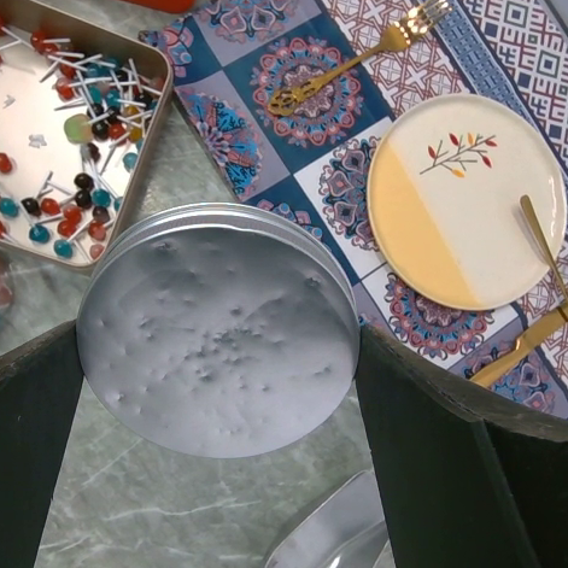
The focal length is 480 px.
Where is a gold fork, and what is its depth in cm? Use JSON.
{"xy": [358, 57], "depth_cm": 45.3}
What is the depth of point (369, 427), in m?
0.130
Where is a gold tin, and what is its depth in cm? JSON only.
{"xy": [22, 122], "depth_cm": 40.2}
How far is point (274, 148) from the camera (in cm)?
43.7
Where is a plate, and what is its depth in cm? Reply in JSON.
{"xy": [468, 200], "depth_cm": 45.3}
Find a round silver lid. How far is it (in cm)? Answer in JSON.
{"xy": [221, 328], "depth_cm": 13.3}
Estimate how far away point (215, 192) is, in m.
0.426
